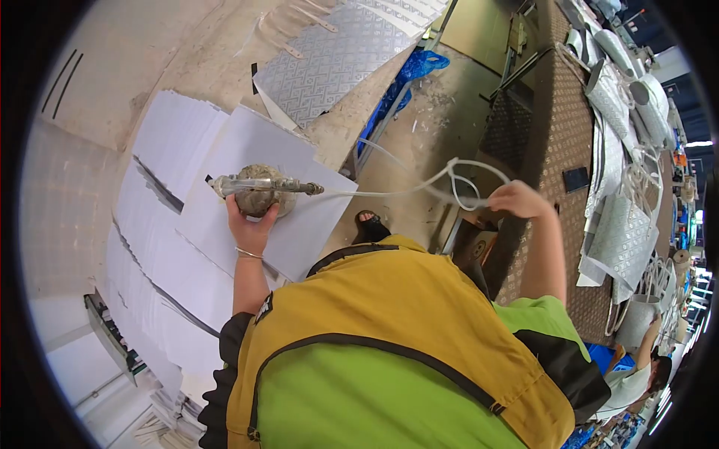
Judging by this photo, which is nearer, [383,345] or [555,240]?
[383,345]

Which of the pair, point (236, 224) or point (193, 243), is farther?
point (193, 243)

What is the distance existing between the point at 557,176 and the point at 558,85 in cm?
40.6

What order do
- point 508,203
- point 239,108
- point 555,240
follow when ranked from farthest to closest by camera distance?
point 239,108 → point 508,203 → point 555,240

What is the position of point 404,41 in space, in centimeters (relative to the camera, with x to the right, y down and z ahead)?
(9.9, -51.1, 50.8)

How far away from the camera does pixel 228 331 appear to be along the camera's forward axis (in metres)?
0.227

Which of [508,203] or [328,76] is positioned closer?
[508,203]

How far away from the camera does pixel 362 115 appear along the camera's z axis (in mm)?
530

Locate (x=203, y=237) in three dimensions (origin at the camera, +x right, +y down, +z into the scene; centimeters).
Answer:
(-43.2, 4.6, 48.1)

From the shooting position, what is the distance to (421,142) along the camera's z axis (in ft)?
4.125

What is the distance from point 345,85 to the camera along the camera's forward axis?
519mm

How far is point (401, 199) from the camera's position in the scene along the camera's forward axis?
1266 millimetres

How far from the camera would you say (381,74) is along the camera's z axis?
52.7 centimetres

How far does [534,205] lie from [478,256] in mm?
715

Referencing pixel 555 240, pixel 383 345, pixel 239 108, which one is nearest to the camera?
pixel 383 345

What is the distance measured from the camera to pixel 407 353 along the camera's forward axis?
0.167 meters

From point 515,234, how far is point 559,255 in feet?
1.081

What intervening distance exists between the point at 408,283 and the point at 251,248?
300 millimetres

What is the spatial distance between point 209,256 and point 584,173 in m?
1.228

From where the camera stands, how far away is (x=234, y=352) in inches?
8.55

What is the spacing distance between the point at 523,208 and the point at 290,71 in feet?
2.136

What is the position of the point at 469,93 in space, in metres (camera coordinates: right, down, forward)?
(0.664, -0.847, 1.266)

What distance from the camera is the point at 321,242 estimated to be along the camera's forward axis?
1.663 ft
